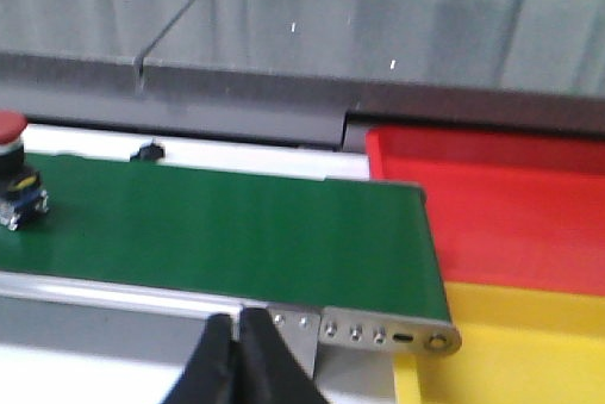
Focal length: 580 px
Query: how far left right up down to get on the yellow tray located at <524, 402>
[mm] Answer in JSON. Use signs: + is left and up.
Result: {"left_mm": -182, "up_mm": -185}
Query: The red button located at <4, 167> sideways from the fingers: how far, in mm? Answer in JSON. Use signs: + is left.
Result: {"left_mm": 159}
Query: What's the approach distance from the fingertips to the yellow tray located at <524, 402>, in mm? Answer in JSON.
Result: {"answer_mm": 212}
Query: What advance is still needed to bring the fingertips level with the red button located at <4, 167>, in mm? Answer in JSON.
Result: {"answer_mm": 278}
